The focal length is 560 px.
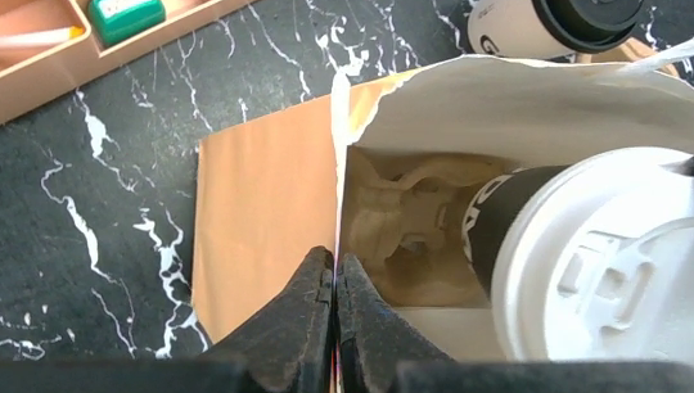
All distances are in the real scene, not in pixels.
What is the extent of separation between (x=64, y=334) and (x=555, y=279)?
32.9 centimetres

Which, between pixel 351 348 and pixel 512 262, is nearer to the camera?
pixel 351 348

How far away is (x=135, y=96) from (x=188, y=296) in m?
0.14

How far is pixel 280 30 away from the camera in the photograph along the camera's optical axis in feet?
1.34

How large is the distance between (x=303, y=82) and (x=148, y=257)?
167 millimetres

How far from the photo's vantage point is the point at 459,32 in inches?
17.93

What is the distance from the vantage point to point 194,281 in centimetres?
37.2

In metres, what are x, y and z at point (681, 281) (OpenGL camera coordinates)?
(0.096, -0.024, -0.159)

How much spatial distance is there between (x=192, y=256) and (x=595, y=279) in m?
0.29

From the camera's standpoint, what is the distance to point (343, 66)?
0.42 metres

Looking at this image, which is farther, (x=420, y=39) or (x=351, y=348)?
(x=420, y=39)

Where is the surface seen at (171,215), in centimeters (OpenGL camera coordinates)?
(-12.2, -1.3, -38.4)

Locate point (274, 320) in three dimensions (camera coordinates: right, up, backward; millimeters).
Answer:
(-12, -21, -93)

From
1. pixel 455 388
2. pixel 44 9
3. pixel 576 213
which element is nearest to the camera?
pixel 455 388

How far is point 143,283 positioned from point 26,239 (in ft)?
0.26

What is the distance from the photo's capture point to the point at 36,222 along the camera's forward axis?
0.36 meters

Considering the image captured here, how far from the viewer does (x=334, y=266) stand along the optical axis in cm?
12.9

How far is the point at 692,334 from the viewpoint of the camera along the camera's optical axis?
161mm

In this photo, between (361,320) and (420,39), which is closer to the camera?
(361,320)

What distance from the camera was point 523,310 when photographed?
158 mm

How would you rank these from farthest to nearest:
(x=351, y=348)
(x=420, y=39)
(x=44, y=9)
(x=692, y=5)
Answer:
(x=692, y=5)
(x=420, y=39)
(x=44, y=9)
(x=351, y=348)

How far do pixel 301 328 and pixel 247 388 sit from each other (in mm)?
54

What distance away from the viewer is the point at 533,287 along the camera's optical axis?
0.510 feet
